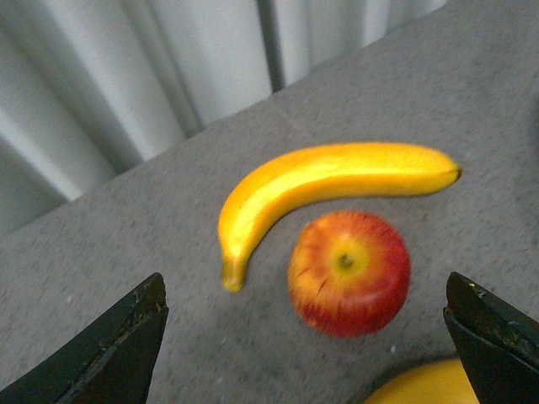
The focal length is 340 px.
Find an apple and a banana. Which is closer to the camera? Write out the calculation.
Apple: pixel (349, 268), depth ~ 17.3 cm
Banana: pixel (301, 177), depth ~ 24.8 cm
Compare the depths: 17.3 < 24.8
Closer: apple
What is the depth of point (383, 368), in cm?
19.8
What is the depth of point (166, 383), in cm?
21.0
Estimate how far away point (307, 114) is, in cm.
34.3
